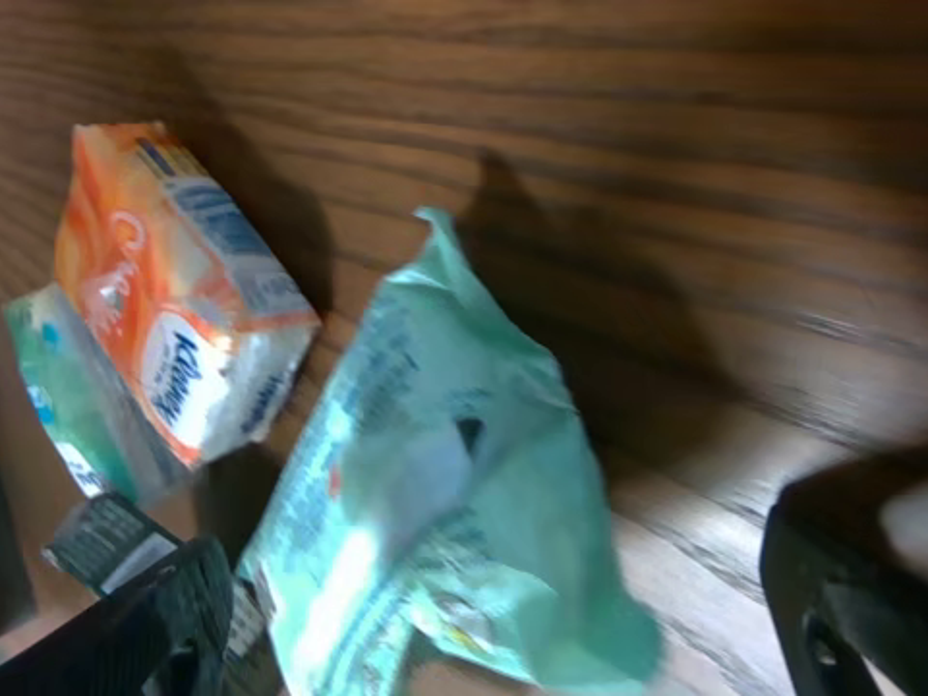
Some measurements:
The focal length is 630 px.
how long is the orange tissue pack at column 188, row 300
3.2 inches

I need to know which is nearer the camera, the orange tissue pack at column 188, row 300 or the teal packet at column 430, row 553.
The teal packet

